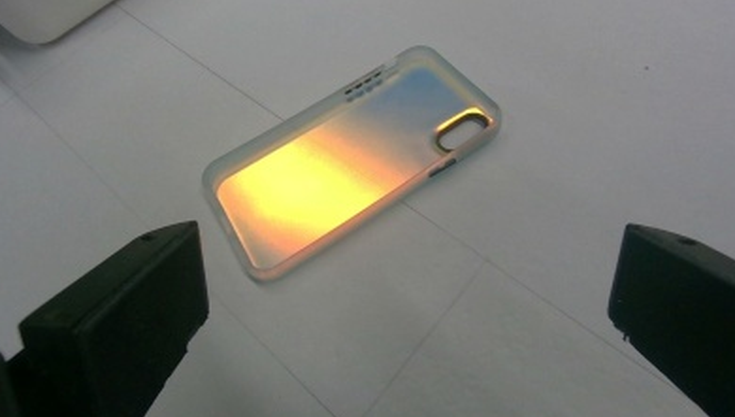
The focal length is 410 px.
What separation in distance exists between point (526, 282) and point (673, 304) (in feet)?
0.339

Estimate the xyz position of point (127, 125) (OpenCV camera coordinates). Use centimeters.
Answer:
(-14.6, -5.0, 24.9)

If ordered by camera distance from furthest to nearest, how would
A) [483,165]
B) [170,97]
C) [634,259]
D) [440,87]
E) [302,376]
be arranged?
[170,97] → [440,87] → [483,165] → [302,376] → [634,259]

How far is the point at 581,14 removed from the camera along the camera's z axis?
0.243 metres

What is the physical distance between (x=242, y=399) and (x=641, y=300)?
0.503 feet

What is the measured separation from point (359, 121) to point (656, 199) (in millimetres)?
150

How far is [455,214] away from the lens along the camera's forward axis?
196 millimetres

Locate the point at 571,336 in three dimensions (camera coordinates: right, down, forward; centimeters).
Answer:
(8.4, 5.2, 16.5)

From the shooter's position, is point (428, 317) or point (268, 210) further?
point (268, 210)

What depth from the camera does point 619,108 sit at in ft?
0.691

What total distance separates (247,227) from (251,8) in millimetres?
167

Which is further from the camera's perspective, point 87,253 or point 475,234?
point 87,253

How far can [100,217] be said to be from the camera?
8.70 inches

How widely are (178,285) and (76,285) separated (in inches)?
0.67

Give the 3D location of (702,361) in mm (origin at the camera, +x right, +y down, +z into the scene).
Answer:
(59, 27, 71)

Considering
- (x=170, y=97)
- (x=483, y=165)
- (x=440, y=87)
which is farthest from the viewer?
(x=170, y=97)

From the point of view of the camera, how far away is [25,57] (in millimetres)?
290

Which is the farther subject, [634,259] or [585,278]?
[585,278]

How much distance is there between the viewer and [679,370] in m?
0.076

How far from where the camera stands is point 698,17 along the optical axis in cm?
23.0

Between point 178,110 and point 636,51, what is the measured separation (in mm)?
266

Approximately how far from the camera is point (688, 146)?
19.6 cm

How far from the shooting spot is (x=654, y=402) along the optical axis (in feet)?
0.497
